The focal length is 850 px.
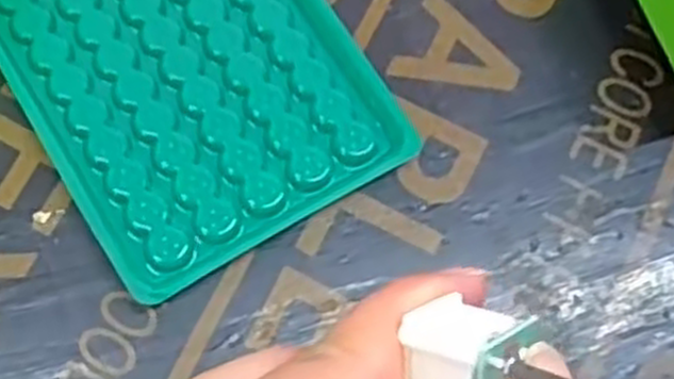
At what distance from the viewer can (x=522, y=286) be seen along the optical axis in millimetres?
252

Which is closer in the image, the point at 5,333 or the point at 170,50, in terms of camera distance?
the point at 5,333

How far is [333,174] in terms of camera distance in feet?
0.823

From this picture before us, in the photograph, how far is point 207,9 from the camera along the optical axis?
0.851 feet

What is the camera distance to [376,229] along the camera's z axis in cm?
25.1

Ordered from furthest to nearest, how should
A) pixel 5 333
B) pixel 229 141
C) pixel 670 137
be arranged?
1. pixel 670 137
2. pixel 229 141
3. pixel 5 333

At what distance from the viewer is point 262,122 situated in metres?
0.251

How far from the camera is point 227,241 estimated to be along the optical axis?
0.238 metres

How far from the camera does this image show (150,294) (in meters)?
0.222

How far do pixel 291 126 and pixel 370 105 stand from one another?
0.078 feet

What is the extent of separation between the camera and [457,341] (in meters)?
0.138

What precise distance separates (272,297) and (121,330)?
1.69 inches

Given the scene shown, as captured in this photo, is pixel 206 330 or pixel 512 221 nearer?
pixel 206 330

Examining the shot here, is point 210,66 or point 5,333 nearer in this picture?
point 5,333

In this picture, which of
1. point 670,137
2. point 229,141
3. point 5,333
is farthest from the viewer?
point 670,137

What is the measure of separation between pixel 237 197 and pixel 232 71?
0.129 ft

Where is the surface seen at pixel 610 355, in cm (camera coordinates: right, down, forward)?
(7.4, 4.6, 25.2)

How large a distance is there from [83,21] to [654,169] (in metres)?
0.175

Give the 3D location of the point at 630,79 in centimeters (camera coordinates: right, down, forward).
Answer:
(8.6, -3.3, 28.0)

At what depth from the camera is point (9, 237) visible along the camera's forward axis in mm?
228

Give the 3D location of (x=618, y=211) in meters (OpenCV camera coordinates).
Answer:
(0.079, 0.007, 0.266)

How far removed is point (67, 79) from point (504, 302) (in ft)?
0.461
